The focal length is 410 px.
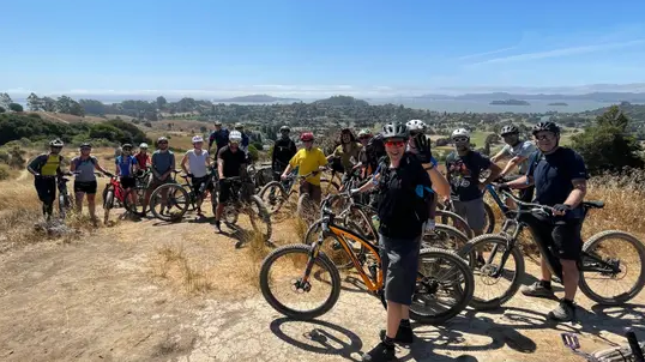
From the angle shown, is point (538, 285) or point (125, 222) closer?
point (538, 285)

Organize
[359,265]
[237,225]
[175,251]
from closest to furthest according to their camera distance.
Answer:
[359,265] < [175,251] < [237,225]

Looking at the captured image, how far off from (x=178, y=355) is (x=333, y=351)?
1.44 meters

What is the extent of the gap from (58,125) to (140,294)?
253 feet

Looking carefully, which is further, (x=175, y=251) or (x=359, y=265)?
(x=175, y=251)

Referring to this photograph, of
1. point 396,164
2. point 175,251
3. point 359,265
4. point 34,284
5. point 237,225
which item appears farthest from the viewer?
point 237,225

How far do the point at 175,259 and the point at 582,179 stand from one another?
17.4 feet

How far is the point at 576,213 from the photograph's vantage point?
168 inches

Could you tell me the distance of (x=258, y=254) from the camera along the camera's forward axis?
6192 mm

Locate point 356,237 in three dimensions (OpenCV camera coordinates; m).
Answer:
(0.35, 0.59, 4.25)

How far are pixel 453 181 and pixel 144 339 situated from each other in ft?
14.6

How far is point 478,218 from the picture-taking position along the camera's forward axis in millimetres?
5897

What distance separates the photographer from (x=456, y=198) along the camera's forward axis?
20.3 feet

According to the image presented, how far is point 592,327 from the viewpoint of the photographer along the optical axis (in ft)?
14.1

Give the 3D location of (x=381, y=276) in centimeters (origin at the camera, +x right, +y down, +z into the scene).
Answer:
(61, 98, 426)

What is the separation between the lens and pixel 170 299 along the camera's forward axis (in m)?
4.87

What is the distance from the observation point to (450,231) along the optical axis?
511 centimetres

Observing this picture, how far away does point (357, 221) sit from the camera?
553 centimetres

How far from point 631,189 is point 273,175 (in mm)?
7822

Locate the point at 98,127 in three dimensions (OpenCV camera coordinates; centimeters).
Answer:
(-3507, -834, 6398)

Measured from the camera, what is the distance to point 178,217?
29.7 ft

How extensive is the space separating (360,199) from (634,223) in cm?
497
